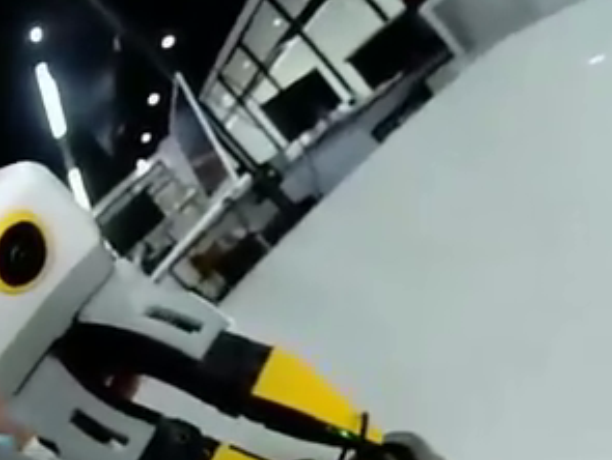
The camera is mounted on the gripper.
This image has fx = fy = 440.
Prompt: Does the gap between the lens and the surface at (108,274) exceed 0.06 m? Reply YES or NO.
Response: YES

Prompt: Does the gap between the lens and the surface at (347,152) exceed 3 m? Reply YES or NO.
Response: NO

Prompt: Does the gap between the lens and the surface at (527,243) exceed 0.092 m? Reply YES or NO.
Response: YES

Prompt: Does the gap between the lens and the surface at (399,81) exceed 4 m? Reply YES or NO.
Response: NO

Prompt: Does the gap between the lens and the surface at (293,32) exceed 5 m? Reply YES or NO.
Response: NO

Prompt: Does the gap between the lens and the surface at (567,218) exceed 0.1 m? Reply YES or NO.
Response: YES

